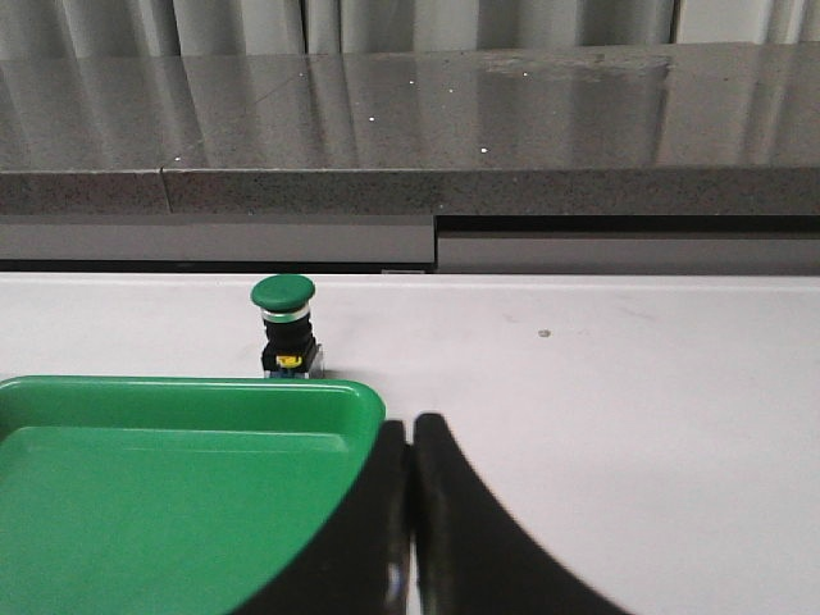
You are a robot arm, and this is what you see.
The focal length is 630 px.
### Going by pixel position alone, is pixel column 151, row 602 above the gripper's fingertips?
No

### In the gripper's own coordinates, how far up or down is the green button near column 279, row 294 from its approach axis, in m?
Down 0.062 m

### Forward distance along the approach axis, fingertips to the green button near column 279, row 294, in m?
0.253 m

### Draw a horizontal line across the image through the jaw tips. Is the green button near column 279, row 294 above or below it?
Above

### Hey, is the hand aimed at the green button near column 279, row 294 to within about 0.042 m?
No

